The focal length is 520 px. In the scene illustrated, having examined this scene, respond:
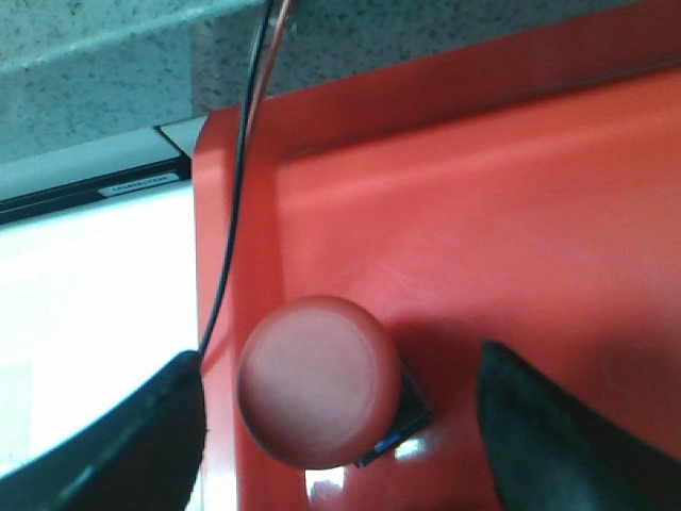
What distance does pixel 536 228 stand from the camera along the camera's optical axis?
194 mm

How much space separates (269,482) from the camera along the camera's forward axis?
169 millimetres

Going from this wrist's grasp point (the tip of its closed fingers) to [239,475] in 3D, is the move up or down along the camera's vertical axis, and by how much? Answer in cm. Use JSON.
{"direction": "down", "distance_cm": 3.9}

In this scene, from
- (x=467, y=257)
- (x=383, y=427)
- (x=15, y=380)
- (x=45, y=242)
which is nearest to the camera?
(x=383, y=427)

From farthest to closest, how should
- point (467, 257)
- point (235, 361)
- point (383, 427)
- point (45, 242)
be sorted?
point (45, 242) → point (467, 257) → point (235, 361) → point (383, 427)

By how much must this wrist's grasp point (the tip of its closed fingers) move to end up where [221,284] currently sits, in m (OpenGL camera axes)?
(-0.040, 0.019, -0.049)

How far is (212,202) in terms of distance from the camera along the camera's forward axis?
0.196 metres

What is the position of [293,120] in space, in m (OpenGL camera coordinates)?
(-0.017, 0.047, -0.200)

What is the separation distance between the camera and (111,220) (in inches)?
9.61

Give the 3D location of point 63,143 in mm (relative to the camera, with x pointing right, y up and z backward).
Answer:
(-94, 34, -181)

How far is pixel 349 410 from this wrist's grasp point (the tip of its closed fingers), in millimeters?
5

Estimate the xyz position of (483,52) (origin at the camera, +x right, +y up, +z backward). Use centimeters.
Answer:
(4.9, 6.4, -17.8)

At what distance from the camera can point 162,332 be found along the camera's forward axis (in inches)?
8.59

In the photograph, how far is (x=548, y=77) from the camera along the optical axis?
0.195 metres

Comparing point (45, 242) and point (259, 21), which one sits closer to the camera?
point (259, 21)

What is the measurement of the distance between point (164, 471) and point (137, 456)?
0.48 inches

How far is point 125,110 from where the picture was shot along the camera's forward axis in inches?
6.65

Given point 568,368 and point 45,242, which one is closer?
point 568,368

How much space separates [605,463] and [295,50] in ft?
0.418

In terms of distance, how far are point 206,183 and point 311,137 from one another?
46 millimetres

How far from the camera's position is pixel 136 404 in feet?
0.290

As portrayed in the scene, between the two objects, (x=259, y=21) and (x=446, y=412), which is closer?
(x=259, y=21)

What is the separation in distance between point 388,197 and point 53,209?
163mm

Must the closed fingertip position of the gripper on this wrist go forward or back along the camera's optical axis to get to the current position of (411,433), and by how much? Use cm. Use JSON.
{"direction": "forward", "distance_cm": 6.1}

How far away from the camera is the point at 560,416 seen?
82 millimetres

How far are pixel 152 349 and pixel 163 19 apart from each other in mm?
132

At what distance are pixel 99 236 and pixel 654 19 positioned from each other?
235 mm
